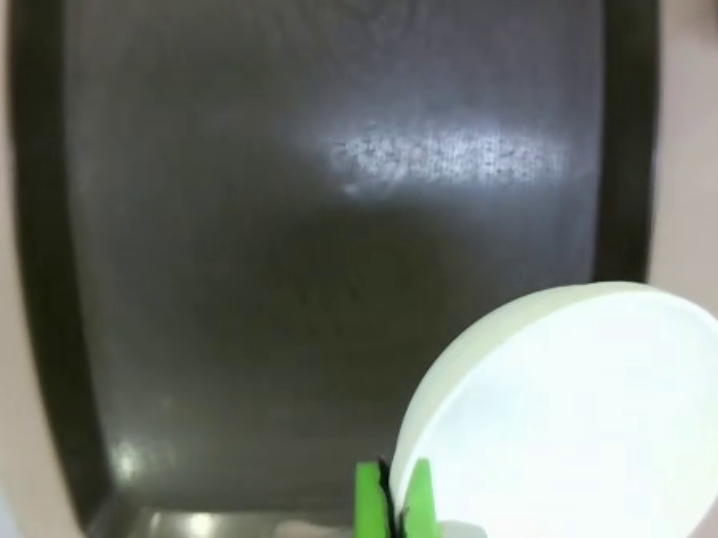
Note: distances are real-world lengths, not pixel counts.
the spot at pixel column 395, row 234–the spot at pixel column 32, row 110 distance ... 167 mm
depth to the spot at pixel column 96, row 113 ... 219 mm
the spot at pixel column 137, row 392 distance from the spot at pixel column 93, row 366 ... 24 mm
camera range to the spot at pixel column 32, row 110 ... 210 mm
